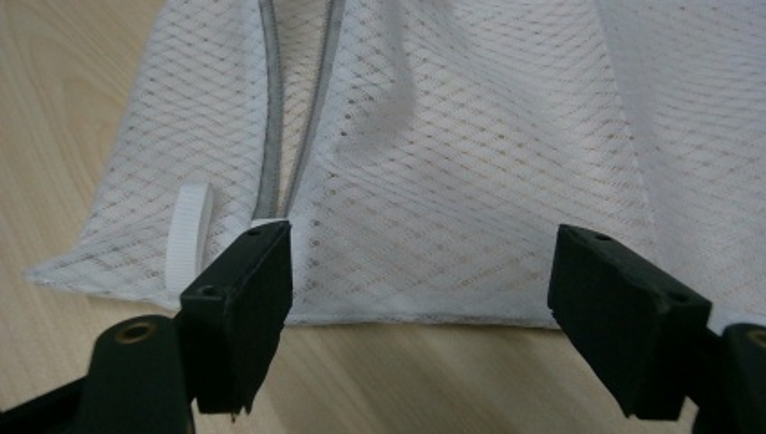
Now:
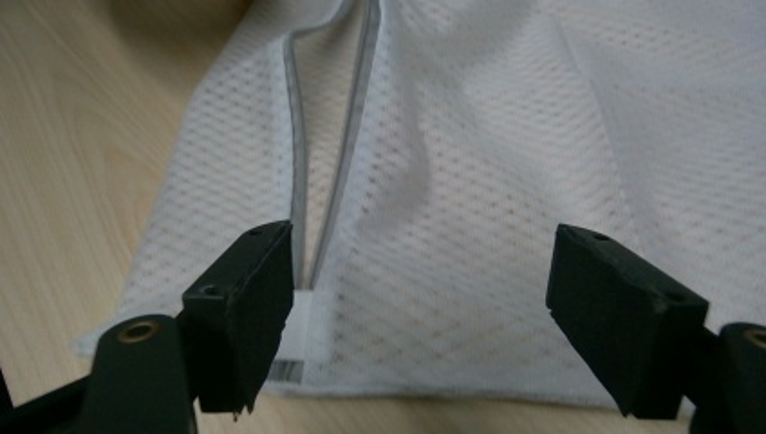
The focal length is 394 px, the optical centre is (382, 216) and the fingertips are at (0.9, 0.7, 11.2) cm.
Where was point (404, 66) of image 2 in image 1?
out of view
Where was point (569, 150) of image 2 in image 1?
[567, 72]
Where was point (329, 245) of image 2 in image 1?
[305, 170]
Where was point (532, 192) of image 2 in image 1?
[524, 116]
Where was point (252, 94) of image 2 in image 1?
[221, 13]
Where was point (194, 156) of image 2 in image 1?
[159, 81]
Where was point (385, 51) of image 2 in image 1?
out of view
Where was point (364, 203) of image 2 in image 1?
[342, 127]
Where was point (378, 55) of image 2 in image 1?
out of view
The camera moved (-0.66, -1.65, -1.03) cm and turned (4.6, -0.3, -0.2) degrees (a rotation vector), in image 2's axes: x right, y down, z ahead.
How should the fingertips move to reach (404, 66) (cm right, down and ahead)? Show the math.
Match in image 1: out of view, so can't triangulate
Depth ≈ 18.3 cm
Right of the camera = (x − centre x) × depth / focal length = (404 − 382) × 18.3 / 394 = 1.0 cm
Down from the camera = (y − centre y) × depth / focal length = (66 − 216) × 18.3 / 394 = -7.0 cm
Offset = (right, down, depth) − fingertips = (1.0, -7.0, 18.3) − (0.9, 0.7, 11.2) = (0.1, -7.7, 7.1) cm
Is that point where the fingertips would close? no
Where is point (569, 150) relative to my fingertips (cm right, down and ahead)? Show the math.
Match in image 1: (567, 72)
Lens distortion: small
Corrected for the turn = (567, 72) rotated by (-4.6, 0.3, 0.2) degrees = (565, 107)
Disparity in y = 107 − 150 = -43 px
Pixels from centre = 107 − 216 = -109 px
Depth = (focal length × move down − pixels from centre × move ahead) / disparity = (394 × (-1.65) − (-109) × (-1.03)) / (-43) = (-650.1 − 112.27) / (-43) = -762.37 / (-43) = 17.7 cm
Right of the camera = (x − centre x) × depth / focal length = (569 − 382) × 17.7 / 394 = 8.4 cm
Down from the camera = (y − centre y) × depth / focal length = (150 − 216) × 17.7 / 394 = -3.0 cm
Offset = (right, down, depth) − fingertips = (8.4, -3.0, 17.7) − (0.9, 0.7, 11.2) = (7.5, -3.7, 6.5) cm
Is that point where the fingertips would close? no
